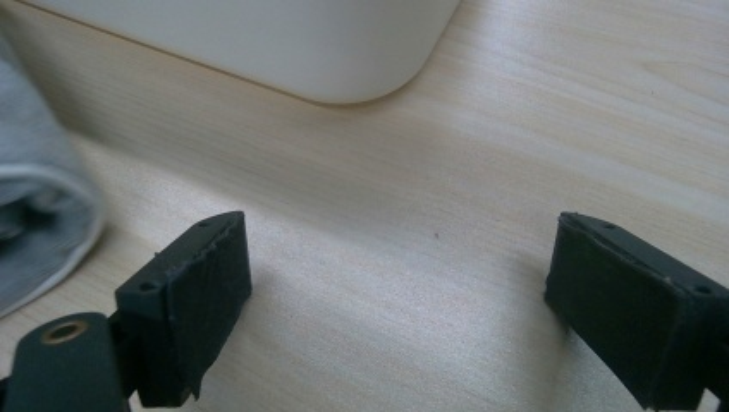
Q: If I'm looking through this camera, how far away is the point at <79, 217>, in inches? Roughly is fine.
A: 4 in
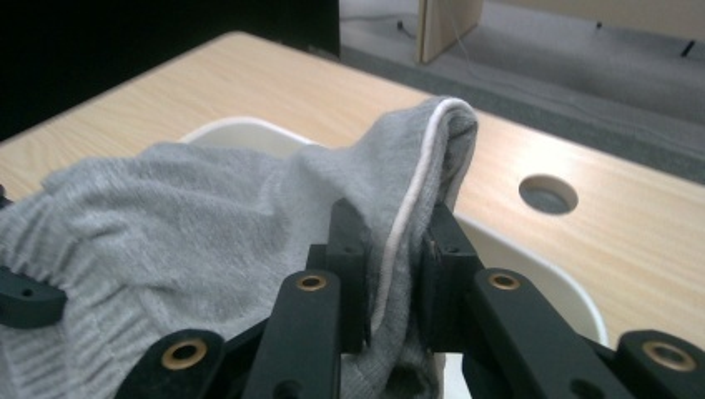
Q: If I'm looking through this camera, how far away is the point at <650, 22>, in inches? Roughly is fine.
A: 45 in
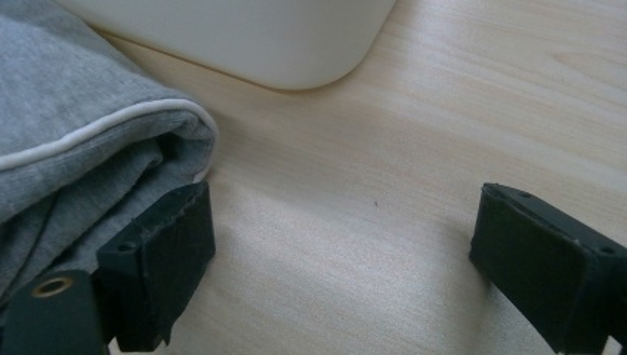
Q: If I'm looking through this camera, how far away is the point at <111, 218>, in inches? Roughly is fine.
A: 3 in
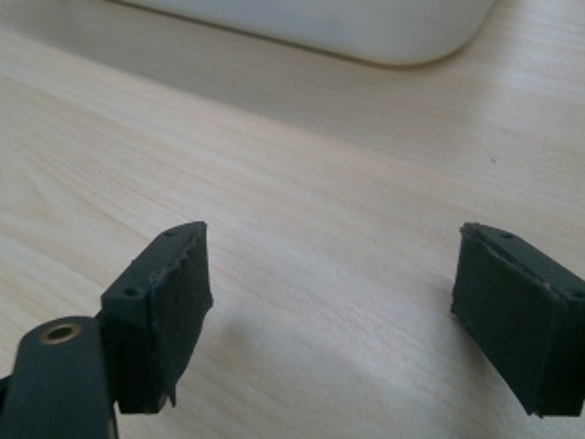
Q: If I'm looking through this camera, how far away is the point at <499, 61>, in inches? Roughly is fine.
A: 6 in
